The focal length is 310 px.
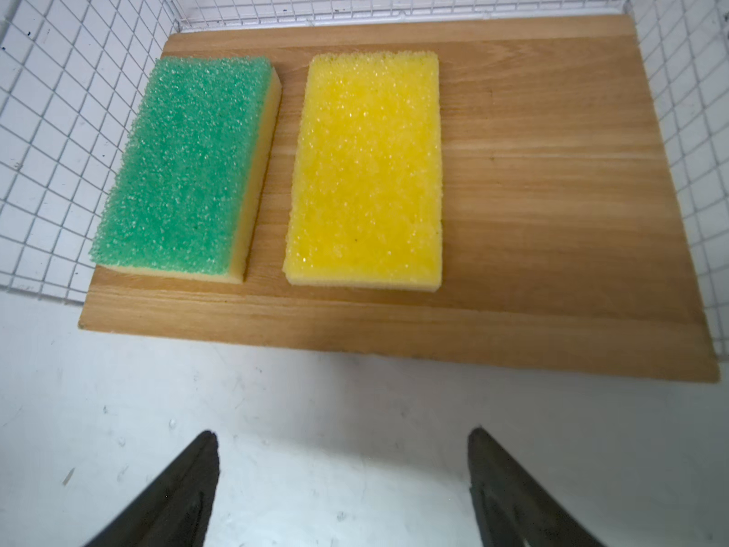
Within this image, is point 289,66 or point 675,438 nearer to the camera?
point 675,438

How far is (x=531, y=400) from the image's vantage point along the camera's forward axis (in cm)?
14.8

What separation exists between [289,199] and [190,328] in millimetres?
78

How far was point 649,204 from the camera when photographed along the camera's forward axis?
0.15m

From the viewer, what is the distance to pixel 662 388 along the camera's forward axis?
148mm

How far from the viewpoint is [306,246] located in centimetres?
13.3

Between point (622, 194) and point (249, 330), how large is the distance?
0.619 ft

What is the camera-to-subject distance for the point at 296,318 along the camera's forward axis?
14.5 centimetres

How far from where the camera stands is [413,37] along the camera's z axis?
189 mm

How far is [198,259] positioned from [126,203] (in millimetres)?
48

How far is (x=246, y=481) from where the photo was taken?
0.14 meters

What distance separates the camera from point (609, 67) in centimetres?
17.7

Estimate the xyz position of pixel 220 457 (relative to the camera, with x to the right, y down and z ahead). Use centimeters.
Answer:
(-7.0, 8.4, 14.5)

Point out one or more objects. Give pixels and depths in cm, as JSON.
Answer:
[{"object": "bottom board", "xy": [546, 189], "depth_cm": 15.8}]

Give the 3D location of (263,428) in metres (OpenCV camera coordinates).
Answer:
(-0.050, 0.071, 0.148)

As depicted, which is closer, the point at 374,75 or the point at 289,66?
the point at 374,75

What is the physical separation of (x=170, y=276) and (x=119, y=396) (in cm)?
6.7

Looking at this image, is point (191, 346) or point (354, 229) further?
point (191, 346)
